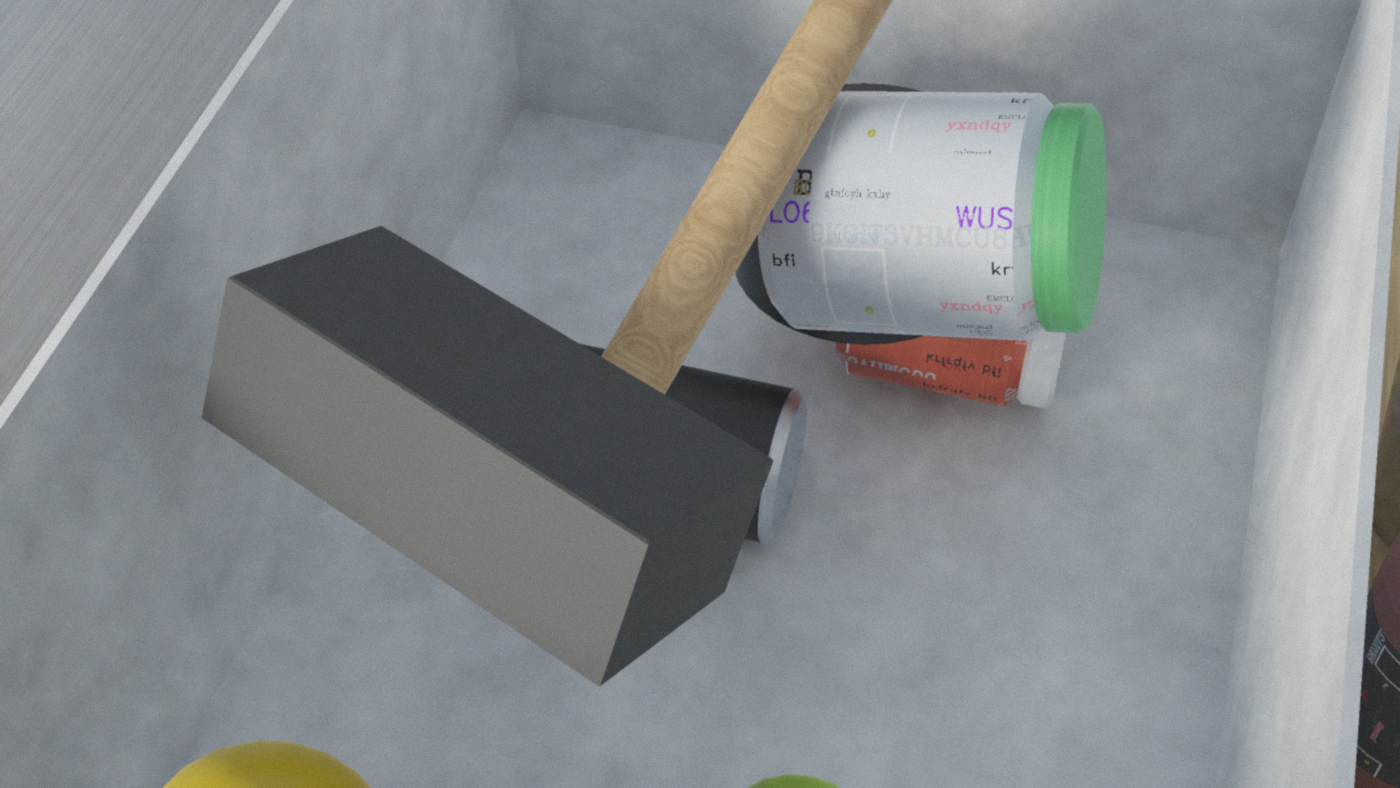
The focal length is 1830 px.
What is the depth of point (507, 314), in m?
0.598
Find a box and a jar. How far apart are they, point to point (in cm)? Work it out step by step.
Box: pixel (484, 445), depth ~ 53.3 cm
Jar: pixel (942, 217), depth ~ 63.0 cm
Gap in the image plane ~ 16.5 cm
Depth gap = 63.0 - 53.3 = 9.7 cm
Straight-line distance = sqrt(gap in the image plane**2 + depth gap**2) = sqrt(16.5**2 + 9.7**2) = 19.1 cm
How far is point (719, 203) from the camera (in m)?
0.619
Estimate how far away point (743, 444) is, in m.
0.572
